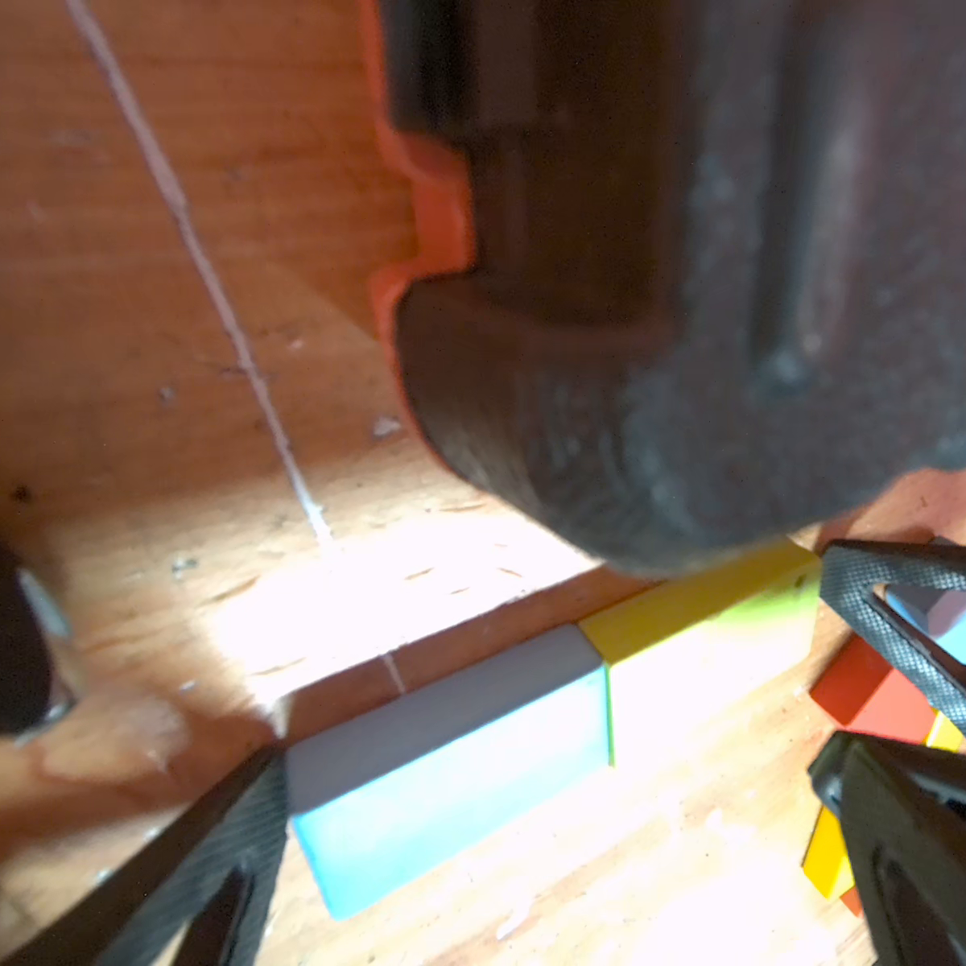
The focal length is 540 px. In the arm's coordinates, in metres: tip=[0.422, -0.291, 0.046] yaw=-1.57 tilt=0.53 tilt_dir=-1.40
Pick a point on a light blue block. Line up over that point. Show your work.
Light blue block: at (406, 782)
Spot straight below the gripper: (539, 735)
Error right in the picture ≈ -0.024 m
Error up in the picture ≈ 0.003 m
Picture right, in the arm's axes = (cos(yaw), sin(yaw)) = (cos(-1.57), sin(-1.57)) = (0.001, -1.000)
Picture up, in the arm's axes = (-sin(yaw), cos(yaw)) = (1.000, 0.001)
Move = error right * picture right + error up * picture up = -0.024 * (0.001, -1.000) + 0.003 * (1.000, 0.001) = (0.003, 0.024) m
Goal = tip + move = (0.422, -0.291) + (0.003, 0.024) = (0.425, -0.267) m
Length of the move = sqrt(0.003^2 + 0.024^2) = 0.024 m
Lined up already (within 0.02 m)? 0.024 >= 0.02, so no
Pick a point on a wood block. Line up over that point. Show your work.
Wood block: at (712, 632)
Spot straight below the gripper: (539, 735)
Error right in the picture ≈ 0.041 m
Error up in the picture ≈ 0.008 m
Picture right, in the arm's axes = (cos(yaw), sin(yaw)) = (cos(-1.57), sin(-1.57)) = (0.001, -1.000)
Picture up, in the arm's axes = (-sin(yaw), cos(yaw)) = (1.000, 0.001)
Move = error right * picture right + error up * picture up = 0.041 * (0.001, -1.000) + 0.008 * (1.000, 0.001) = (0.008, -0.041) m
Goal = tip + move = (0.422, -0.291) + (0.008, -0.041) = (0.430, -0.332) m
Length of the move = sqrt(0.008^2 + (-0.041)^2) = 0.042 m
Lined up already (within 0.02 m)? 0.042 >= 0.02, so no
